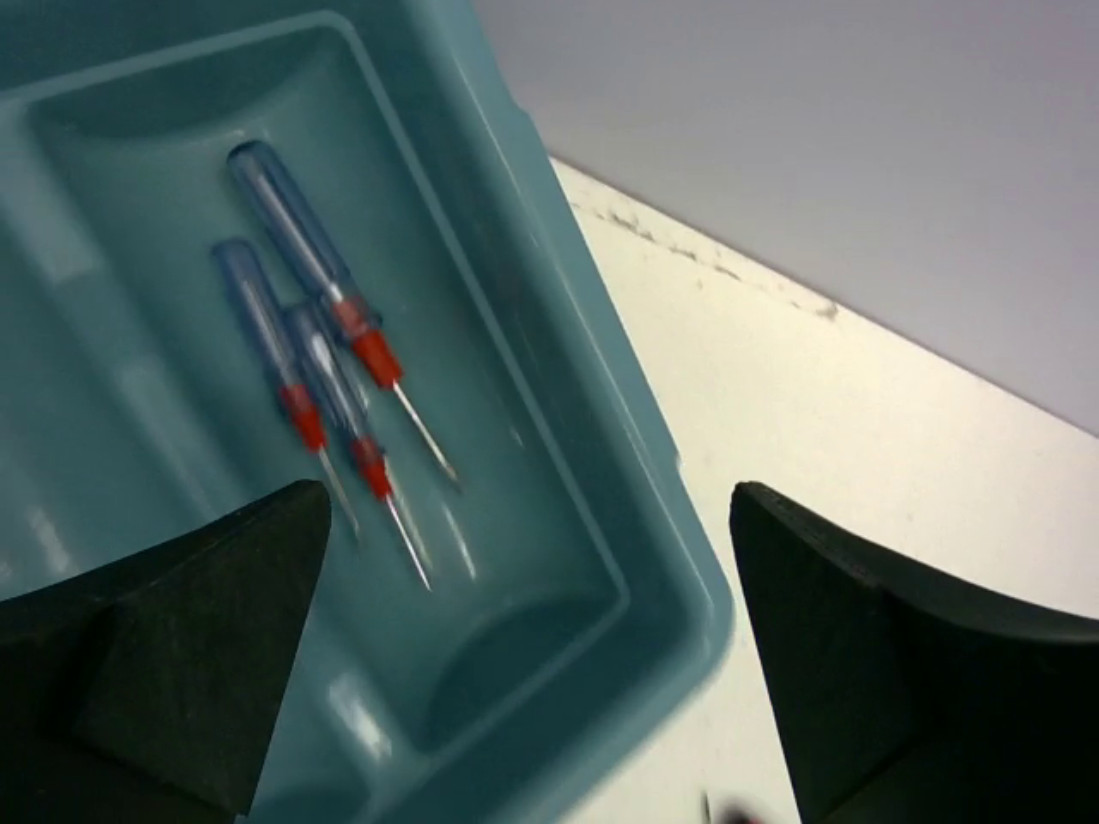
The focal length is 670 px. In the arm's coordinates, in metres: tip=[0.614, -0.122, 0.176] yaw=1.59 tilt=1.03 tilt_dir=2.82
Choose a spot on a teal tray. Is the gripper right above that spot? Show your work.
Teal tray: pixel (593, 447)
Going straight down, the gripper lands at: (374, 478)
Error right in the picture ≈ 0.067 m
Error up in the picture ≈ 0.012 m
Picture right, in the arm's axes = (cos(yaw), sin(yaw)) = (cos(1.59), sin(1.59)) = (-0.019, 1.000)
Picture up, in the arm's axes = (-sin(yaw), cos(yaw)) = (-1.000, -0.019)
Move = error right × picture right + error up × picture up = 0.067 × (-0.019, 1.000) + 0.012 × (-1.000, -0.019) = (-0.013, 0.067) m
Target = tip + move = (0.614, -0.122) + (-0.013, 0.067) = (0.601, -0.055) m
Distance to move = √((-0.013)² + 0.067²) = 0.068 m
Lined up (within 0.02 m)? 0.068 ≥ 0.02, so no
